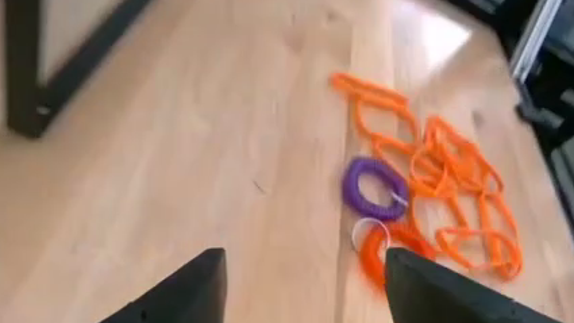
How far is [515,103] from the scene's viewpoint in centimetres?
51.1

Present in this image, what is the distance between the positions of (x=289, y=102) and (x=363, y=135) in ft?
0.205

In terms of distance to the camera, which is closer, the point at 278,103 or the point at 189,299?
the point at 189,299

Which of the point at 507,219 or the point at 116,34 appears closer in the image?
the point at 116,34

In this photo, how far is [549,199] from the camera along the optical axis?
41.0cm

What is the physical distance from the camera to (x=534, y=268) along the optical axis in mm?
332

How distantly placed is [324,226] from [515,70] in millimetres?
433

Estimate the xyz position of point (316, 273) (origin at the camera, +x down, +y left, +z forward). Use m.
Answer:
(0.061, -0.016, 0.235)

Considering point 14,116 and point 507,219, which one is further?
point 507,219

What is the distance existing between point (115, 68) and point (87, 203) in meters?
0.096

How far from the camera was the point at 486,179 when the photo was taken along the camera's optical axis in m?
0.372

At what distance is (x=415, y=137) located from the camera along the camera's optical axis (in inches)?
14.23

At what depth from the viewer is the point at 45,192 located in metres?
0.192

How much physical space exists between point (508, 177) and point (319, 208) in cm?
22.1

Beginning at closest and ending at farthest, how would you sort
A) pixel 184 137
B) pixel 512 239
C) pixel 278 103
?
pixel 184 137 → pixel 278 103 → pixel 512 239

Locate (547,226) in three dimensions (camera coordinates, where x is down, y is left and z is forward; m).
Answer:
(0.056, -0.222, 0.379)

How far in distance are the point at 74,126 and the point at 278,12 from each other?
22.3 centimetres

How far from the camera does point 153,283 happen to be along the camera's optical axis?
190 millimetres

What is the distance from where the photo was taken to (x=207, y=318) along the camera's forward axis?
0.268 ft

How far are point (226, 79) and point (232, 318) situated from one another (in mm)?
164

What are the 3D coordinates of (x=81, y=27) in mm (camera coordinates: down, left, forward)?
(-81, 126, 265)

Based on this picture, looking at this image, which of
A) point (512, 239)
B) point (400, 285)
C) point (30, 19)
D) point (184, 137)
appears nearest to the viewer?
point (400, 285)

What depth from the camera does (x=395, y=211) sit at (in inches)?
11.31
